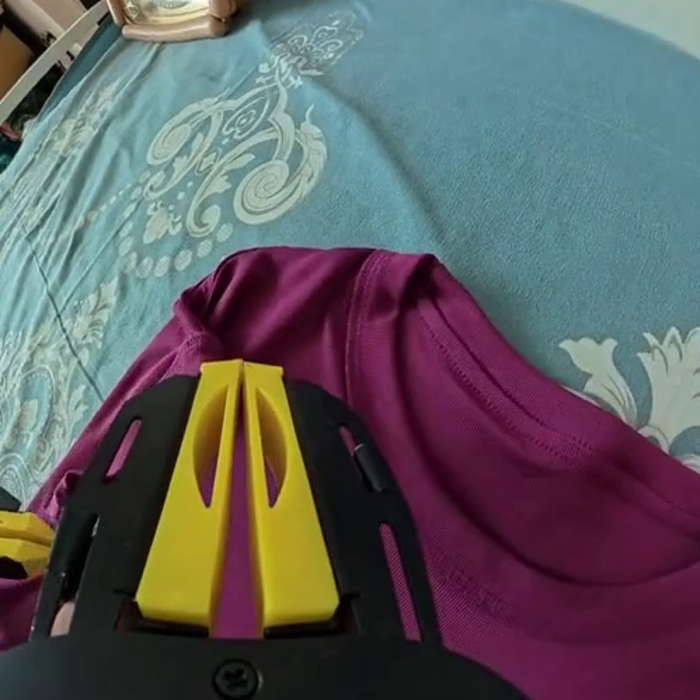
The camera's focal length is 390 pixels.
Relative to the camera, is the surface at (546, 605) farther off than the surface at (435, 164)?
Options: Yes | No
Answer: No
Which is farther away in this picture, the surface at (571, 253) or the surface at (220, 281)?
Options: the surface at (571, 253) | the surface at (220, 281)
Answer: the surface at (220, 281)
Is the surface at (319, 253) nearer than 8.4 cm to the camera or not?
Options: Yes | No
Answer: No
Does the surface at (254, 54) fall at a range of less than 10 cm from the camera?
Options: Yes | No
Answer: No
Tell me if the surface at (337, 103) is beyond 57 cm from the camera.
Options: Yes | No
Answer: No
